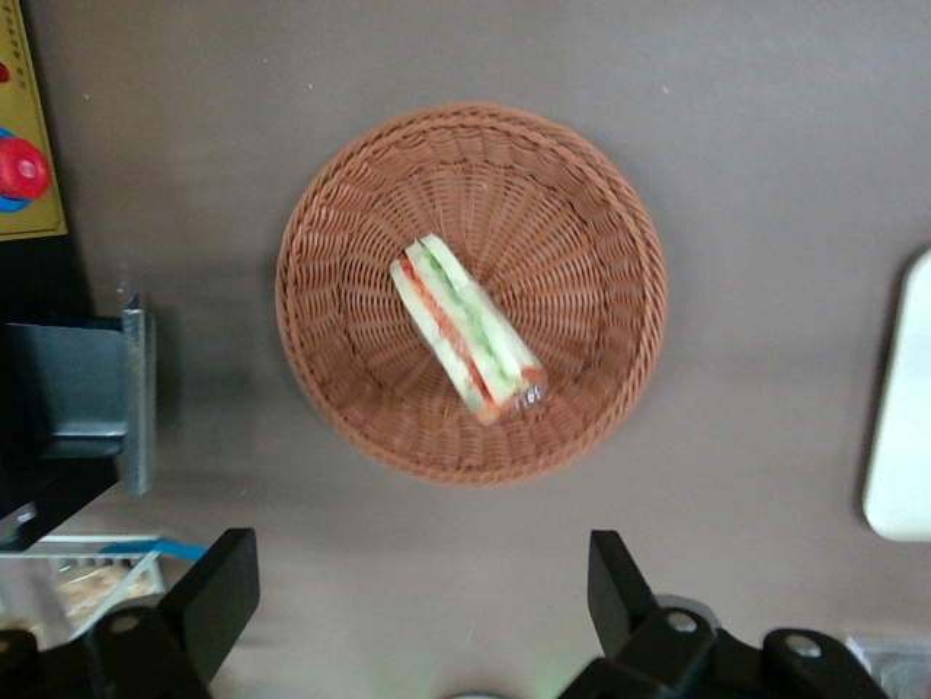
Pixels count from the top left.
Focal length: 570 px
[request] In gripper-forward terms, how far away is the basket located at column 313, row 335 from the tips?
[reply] approximately 300 mm
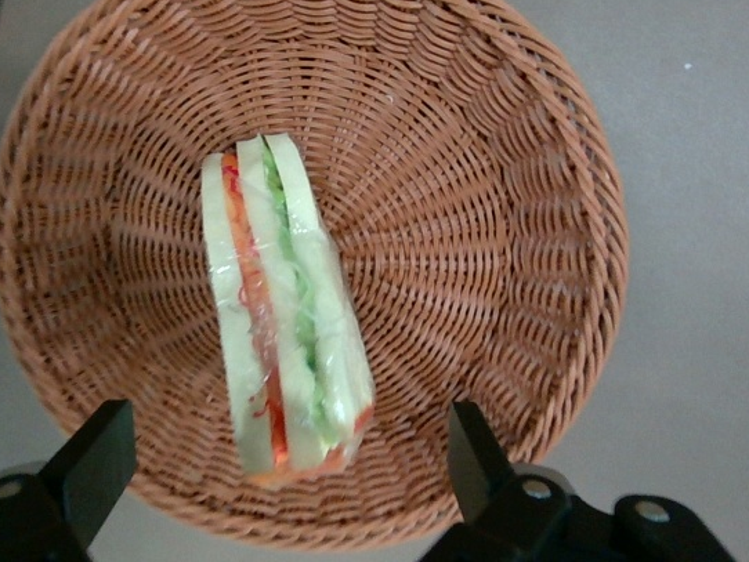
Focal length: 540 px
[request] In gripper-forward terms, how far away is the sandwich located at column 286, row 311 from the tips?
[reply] approximately 45 mm
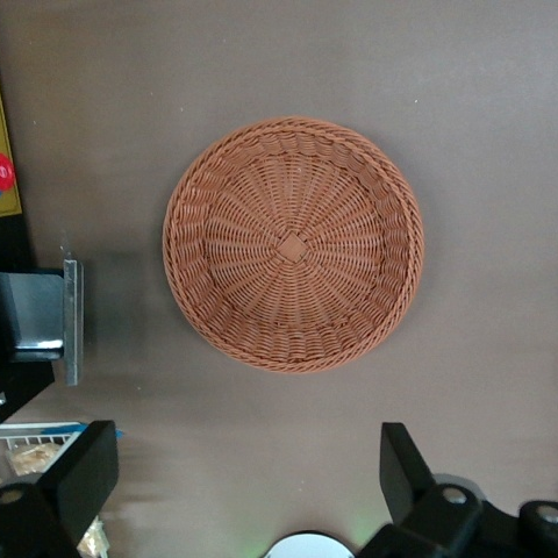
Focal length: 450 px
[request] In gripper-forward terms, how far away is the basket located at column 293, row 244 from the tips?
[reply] approximately 391 mm
